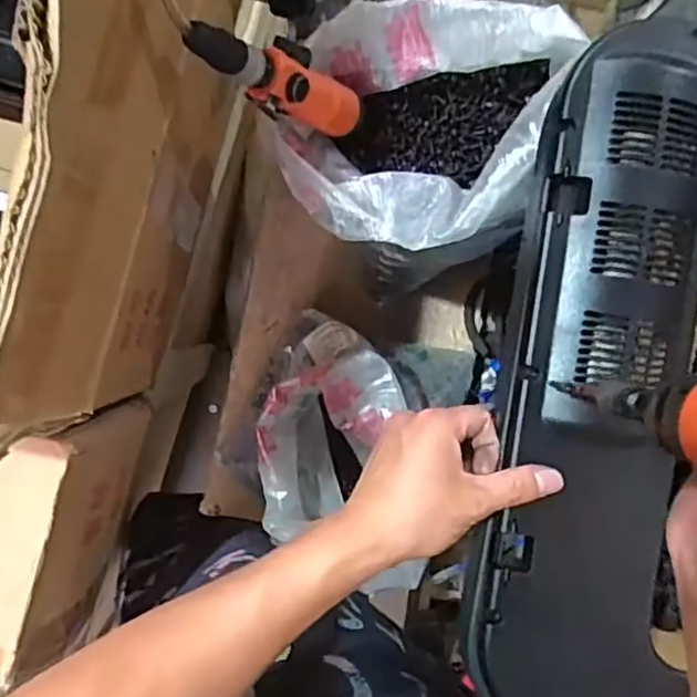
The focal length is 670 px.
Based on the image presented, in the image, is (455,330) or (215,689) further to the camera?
(455,330)

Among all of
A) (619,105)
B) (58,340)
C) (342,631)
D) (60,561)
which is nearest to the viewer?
(58,340)

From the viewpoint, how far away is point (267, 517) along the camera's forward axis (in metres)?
0.669

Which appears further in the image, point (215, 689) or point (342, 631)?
point (342, 631)

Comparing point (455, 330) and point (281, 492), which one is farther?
point (455, 330)

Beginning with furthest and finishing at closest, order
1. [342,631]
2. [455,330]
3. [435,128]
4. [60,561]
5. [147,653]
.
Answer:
[455,330] > [435,128] > [342,631] > [60,561] > [147,653]

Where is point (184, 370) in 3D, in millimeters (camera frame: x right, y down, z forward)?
(-290, 38, 1189)

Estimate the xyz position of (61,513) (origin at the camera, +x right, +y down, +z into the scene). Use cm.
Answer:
(-20.1, 11.6, 47.2)

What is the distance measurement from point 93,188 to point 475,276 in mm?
489

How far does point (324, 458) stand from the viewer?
729 millimetres

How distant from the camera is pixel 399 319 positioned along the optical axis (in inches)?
30.91

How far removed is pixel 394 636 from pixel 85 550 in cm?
30.0

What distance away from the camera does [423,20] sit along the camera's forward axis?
541mm

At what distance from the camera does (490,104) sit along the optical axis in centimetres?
60.9

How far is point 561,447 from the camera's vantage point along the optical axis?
433 mm

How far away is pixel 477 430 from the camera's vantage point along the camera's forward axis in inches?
16.97

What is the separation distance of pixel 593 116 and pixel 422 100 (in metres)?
0.225

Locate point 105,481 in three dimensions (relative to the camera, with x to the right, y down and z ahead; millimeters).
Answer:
(-201, 110, 556)

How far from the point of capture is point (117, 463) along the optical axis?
580 mm

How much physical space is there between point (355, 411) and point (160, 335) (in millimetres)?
209

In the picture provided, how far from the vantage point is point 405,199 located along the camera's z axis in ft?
1.748

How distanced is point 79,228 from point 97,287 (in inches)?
2.18

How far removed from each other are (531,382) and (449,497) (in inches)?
3.79
